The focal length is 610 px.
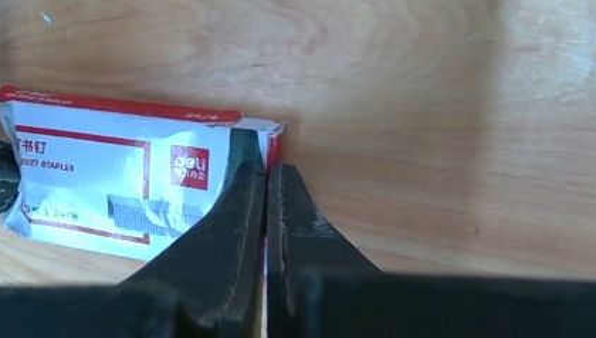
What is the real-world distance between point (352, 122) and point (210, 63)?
37 millimetres

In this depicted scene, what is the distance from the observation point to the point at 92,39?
0.153m

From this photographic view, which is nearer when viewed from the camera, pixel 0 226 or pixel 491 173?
pixel 491 173

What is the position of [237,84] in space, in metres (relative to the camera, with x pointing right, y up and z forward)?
(-0.015, 0.021, 0.147)

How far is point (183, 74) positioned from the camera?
0.492 ft

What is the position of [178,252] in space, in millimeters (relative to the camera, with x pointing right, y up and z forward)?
(-18, -12, 92)

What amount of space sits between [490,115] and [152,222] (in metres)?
0.085

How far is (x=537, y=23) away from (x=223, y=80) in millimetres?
72

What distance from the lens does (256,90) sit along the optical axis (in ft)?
0.482

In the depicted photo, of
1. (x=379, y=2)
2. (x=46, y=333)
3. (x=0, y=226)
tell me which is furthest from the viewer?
(x=0, y=226)

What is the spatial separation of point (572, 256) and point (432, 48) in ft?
0.186

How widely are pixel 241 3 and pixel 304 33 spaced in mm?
16

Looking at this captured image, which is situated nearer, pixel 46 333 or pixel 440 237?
pixel 46 333

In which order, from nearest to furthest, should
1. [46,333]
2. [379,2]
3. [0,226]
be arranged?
[46,333] → [379,2] → [0,226]

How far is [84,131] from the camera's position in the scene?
14.8 cm

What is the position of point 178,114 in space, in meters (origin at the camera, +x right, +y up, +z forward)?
(-0.029, 0.013, 0.147)

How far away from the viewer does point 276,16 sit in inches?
5.48

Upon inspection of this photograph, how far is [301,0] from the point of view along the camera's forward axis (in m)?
0.137

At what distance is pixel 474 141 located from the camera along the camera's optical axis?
13.9 centimetres

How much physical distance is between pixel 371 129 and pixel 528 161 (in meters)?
0.035

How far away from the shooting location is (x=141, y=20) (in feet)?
0.484

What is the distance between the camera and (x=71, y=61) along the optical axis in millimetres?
156

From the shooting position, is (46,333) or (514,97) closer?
(46,333)
